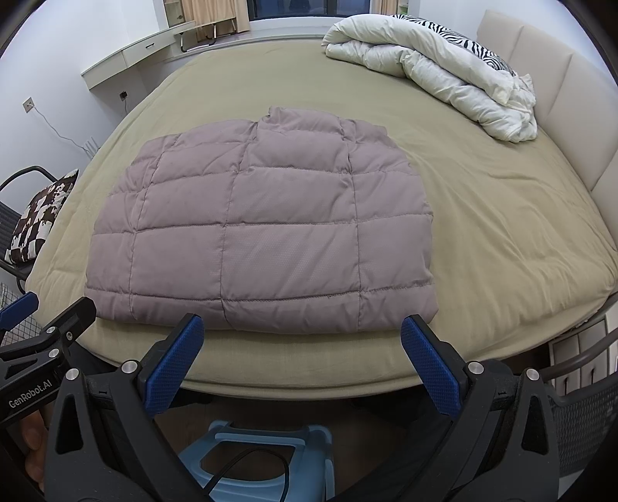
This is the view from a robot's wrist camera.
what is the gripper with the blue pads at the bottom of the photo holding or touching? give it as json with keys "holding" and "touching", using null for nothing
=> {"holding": null, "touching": null}
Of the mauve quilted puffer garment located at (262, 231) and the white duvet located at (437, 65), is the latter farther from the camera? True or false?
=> True.
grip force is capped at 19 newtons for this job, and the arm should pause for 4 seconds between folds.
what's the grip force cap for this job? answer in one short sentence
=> the grip force is capped at 19 newtons.
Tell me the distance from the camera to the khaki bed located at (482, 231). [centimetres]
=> Around 30.9 cm.
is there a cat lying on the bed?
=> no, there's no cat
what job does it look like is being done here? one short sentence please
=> it looks like a quilted puffy item laid out on a bed is being folded or straightened.
